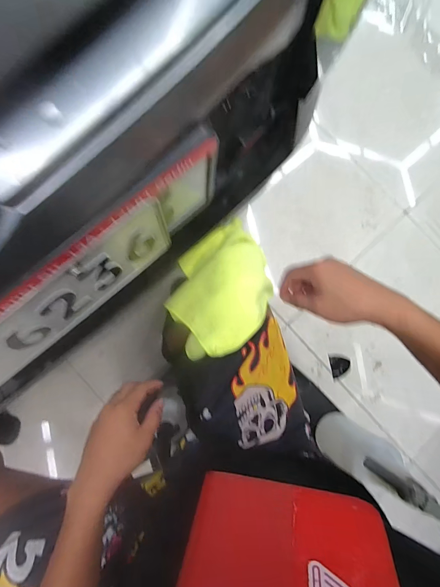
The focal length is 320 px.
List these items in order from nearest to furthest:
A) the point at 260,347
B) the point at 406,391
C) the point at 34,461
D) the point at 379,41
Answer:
1. the point at 260,347
2. the point at 34,461
3. the point at 406,391
4. the point at 379,41

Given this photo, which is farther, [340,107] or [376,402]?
[340,107]

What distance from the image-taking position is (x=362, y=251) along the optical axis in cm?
114.7

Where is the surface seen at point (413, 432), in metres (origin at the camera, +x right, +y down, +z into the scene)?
(0.625, 0.450, 1.035)

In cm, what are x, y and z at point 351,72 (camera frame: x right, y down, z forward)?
(52.2, -87.6, 126.8)

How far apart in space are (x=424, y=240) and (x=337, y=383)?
0.568 metres

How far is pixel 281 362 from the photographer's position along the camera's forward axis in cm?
54.4

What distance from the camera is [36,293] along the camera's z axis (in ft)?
0.804

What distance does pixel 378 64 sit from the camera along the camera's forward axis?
4.085ft

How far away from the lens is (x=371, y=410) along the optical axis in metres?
1.054

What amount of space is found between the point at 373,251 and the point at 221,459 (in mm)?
936

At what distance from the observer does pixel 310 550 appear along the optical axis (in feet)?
0.394

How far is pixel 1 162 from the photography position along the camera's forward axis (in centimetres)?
17.4

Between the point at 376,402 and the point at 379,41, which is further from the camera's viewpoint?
the point at 379,41

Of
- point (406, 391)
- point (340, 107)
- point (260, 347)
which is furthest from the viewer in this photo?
point (340, 107)

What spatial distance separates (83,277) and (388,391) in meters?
1.067

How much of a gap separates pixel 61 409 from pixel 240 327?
76.7 centimetres

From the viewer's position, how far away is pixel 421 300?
1132 millimetres

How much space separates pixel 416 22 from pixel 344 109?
1.168ft

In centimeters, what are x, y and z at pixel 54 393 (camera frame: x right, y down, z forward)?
(-50.4, 30.3, 97.3)

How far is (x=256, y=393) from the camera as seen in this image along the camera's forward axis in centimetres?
51.2

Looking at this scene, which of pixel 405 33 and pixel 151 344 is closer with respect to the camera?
pixel 151 344

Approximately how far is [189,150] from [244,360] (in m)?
0.357
